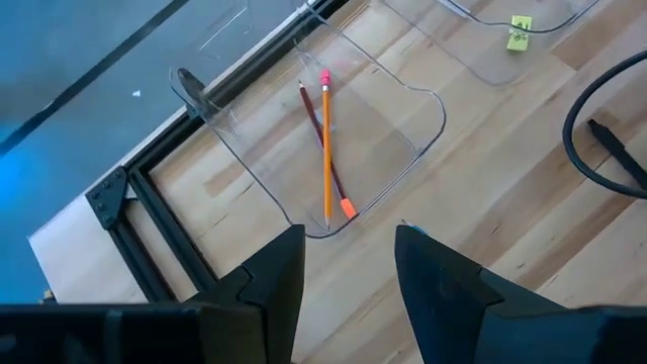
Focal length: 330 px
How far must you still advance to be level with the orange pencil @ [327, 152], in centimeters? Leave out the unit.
28.6
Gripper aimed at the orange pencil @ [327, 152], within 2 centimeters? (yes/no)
no
